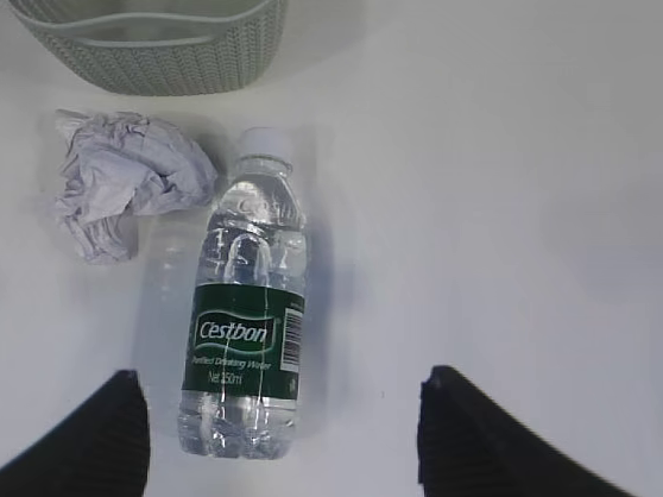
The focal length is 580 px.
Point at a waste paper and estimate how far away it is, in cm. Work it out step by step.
Pixel: (130, 178)
Endpoints: (63, 186), (215, 186)
Size in pixels = 215 - 63 = 152 px
Real size ≈ 8.7 cm
Depth = focal length × real size / size in pixels = 580 × 8.7 / 152 = 33.2 cm
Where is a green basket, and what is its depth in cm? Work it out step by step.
Pixel: (153, 49)
Endpoints: (46, 48), (277, 48)
Size in pixels = 277 - 46 = 231 px
Real size ≈ 12.6 cm
Depth = focal length × real size / size in pixels = 580 × 12.6 / 231 = 31.6 cm
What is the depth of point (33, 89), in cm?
38.4
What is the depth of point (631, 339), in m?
0.334
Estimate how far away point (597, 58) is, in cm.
37.4
